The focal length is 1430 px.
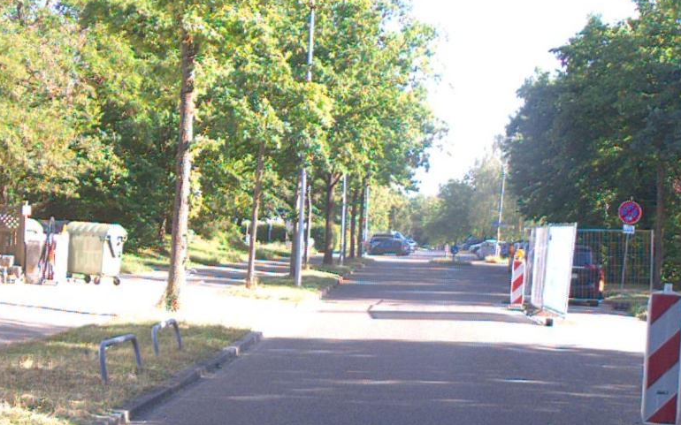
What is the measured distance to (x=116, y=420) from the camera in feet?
37.5

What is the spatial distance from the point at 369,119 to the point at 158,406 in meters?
43.4

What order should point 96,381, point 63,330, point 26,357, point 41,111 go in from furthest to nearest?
point 41,111 > point 63,330 > point 26,357 > point 96,381

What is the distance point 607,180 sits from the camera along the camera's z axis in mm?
59704

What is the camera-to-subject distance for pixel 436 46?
7194 cm

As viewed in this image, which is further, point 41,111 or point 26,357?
point 41,111

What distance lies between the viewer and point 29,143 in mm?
39760

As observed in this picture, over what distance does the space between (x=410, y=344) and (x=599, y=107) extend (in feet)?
94.5

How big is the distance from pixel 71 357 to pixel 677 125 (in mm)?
34123

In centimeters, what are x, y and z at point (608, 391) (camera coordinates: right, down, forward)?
(285, 183, 1543)

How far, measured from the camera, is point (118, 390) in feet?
42.5

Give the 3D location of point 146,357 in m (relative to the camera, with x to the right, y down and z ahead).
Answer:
(-2.27, 1.61, 16.55)

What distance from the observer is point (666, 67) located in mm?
48908

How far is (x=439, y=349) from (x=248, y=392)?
21.6 feet

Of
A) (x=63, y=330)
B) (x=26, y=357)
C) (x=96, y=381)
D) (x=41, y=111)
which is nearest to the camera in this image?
(x=96, y=381)

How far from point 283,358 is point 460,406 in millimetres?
5631

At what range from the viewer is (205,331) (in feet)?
69.1

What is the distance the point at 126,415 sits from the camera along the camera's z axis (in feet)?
38.8

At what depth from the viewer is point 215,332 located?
21.4m

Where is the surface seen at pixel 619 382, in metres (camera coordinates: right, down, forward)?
(3.19, 1.86, 16.60)

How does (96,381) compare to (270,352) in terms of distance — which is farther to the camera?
(270,352)

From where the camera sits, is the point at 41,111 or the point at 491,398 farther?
the point at 41,111

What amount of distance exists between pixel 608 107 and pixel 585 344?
1057 inches
